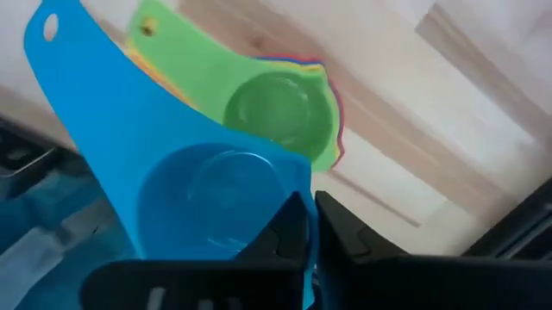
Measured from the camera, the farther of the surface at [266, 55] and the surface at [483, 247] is the surface at [483, 247].
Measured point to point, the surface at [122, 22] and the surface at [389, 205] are 0.276 m apart.
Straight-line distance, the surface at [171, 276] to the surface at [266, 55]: 0.202 m.
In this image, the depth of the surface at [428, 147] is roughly 0.257 m.
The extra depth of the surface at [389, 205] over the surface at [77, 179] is 0.046 m.
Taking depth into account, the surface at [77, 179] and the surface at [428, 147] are 0.307 m apart.
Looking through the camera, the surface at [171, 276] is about 0.035 m away.
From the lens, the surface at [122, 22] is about 0.199 m away.
